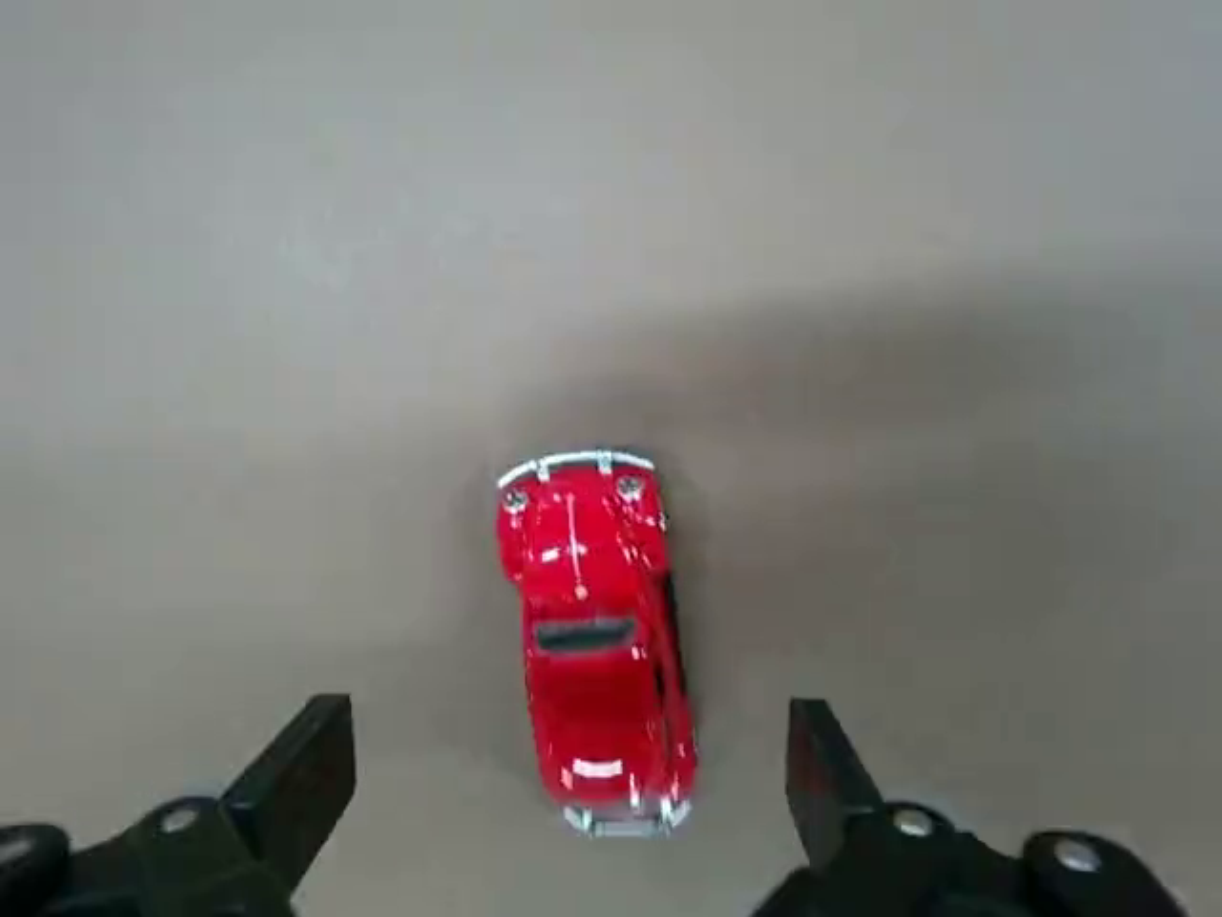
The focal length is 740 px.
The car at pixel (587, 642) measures 0.042 m across.
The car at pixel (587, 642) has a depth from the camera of 0.186 m.
